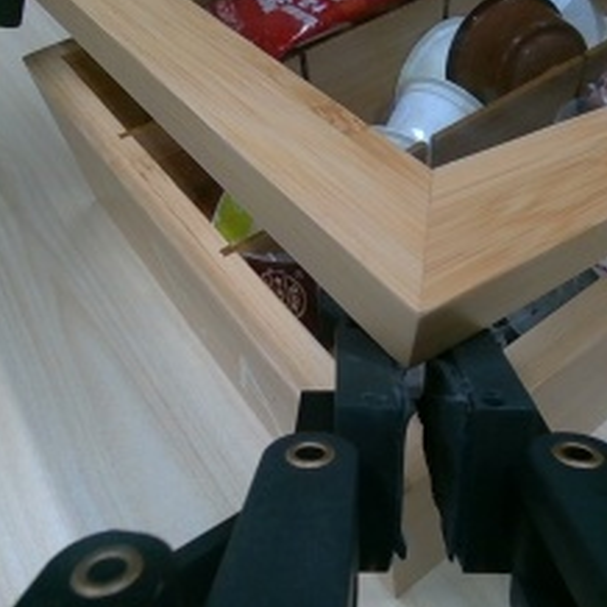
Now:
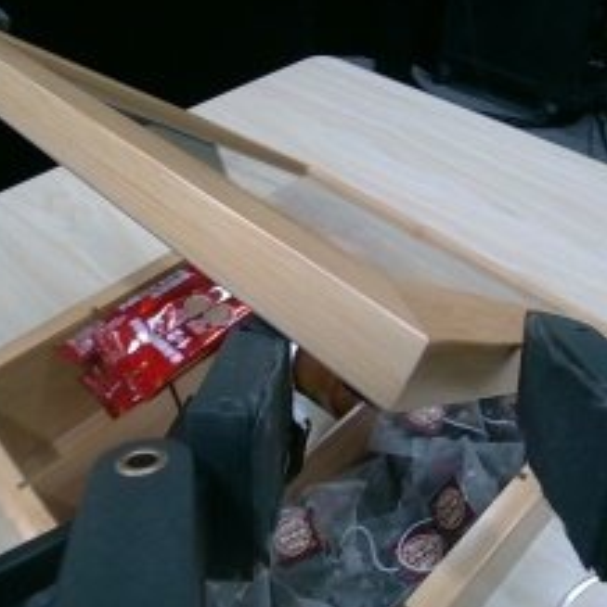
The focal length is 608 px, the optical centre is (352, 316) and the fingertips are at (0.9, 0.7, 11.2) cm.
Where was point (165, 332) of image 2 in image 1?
[296, 1]
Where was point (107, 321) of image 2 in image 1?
out of view
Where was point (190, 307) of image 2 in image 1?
out of view
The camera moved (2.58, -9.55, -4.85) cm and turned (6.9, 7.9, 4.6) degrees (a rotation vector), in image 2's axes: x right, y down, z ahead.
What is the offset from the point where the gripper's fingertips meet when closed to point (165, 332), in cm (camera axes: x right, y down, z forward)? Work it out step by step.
In image 1: (296, 1)
Lens distortion: small
Corrected for the turn = (296, 1) rotated by (-6.9, -7.9, -4.6) degrees = (193, 91)
Shift in y = 91 − 332 = -241 px
Pixels from centre = 91 − 316 = -225 px
Depth = (focal length × move down − pixels from centre × move ahead) ÷ shift = (608 × (-9.55) − (-225) × (-4.85)) ÷ (-241) = (-5806.4 − 1091.25) ÷ (-241) = -6897.65 ÷ (-241) = 28.6 cm
Right of the camera = (x − centre x) × depth ÷ focal length = (165 − 352) × 28.6 ÷ 608 = -8.8 cm
Down from the camera = (y − centre y) × depth ÷ focal length = (332 − 316) × 28.6 ÷ 608 = 0.8 cm
From the fingertips = (right, down, depth) − fingertips = (-8.8, 0.8, 28.6) − (0.9, 0.7, 11.2) = (-9.7, 0.1, 17.4) cm
Between the fingers? no
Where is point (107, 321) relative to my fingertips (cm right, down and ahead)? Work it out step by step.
In image 1: out of view, so can't triangulate
Depth ≈ 29.7 cm
Right of the camera = (x − centre x) × depth ÷ focal length = (107 − 352) × 29.7 ÷ 608 = -12.0 cm
Down from the camera = (y − centre y) × depth ÷ focal length = (321 − 316) × 29.7 ÷ 608 = 0.2 cm
From the fingertips = (right, down, depth) − fingertips = (-12.0, 0.2, 29.7) − (0.9, 0.7, 11.2) = (-12.9, -0.5, 18.5) cm
Between the fingers? no
